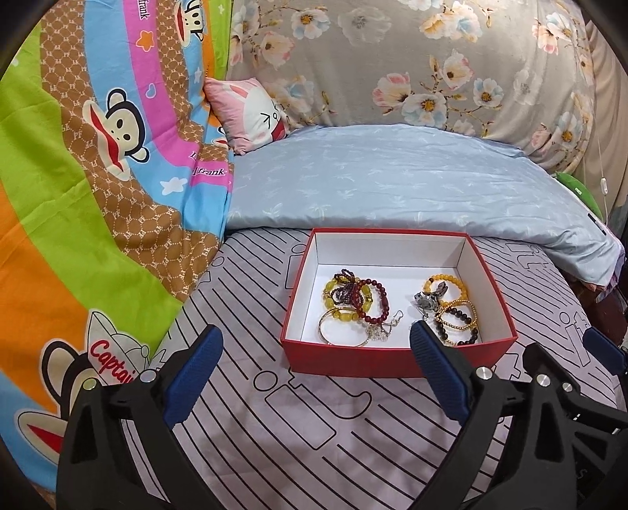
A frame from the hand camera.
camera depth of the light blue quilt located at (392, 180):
527 millimetres
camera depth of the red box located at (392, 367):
199 millimetres
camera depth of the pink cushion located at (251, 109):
784 millimetres
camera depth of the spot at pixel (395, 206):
431 millimetres
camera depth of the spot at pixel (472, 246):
278 millimetres
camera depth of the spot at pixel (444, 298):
288 millimetres
